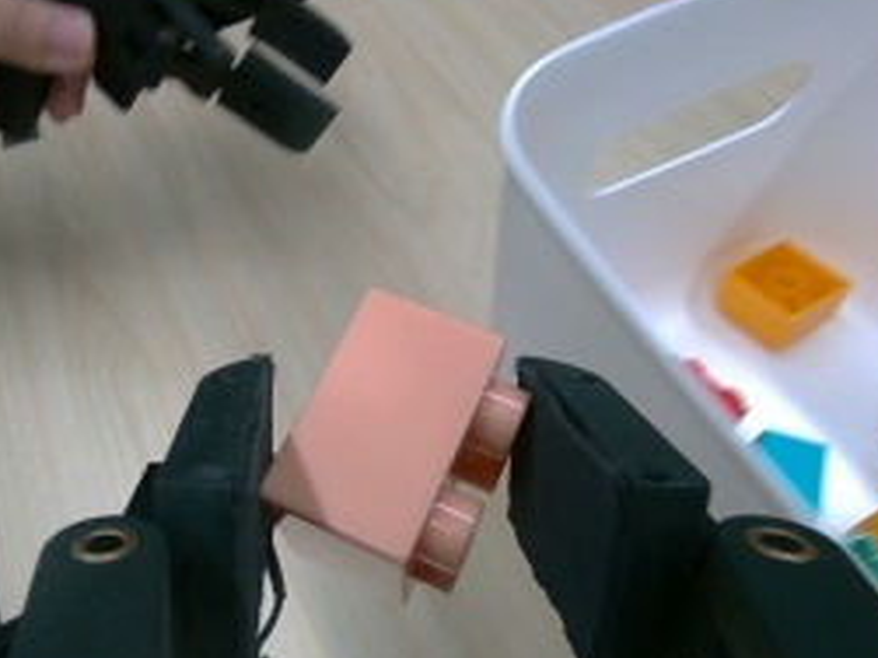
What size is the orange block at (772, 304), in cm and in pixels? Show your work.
True size ≈ 3.9 cm
Edge pixels: (752, 335), (807, 254)
Apparent size = sqrt((807 - 752)^2 + (335 - 254)^2) = 98 px
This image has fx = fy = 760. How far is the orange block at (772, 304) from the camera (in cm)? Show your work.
Distance from the camera = focal length * true size / apparent size = 760 * 3.9 / 98 = 30.2 cm
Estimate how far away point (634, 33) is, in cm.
19.7
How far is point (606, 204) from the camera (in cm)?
24.8
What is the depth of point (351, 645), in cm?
26.2
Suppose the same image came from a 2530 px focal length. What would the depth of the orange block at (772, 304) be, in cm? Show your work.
Distance from the camera = focal length * true size / apparent size = 2530 * 3.9 / 98 = 100.7 cm
